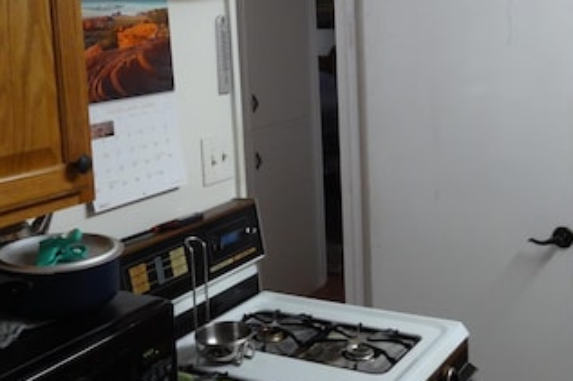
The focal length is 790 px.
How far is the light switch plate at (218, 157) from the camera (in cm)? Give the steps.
Edges: (216, 135), (219, 183)
Actual span: about 12.7 cm
Span in the image = sqrt((219 - 216)^2 + (183 - 135)^2) = 48 px
Depth = focal length * actual span / span in the image = 790 * 12.7 / 48 = 209.0 cm
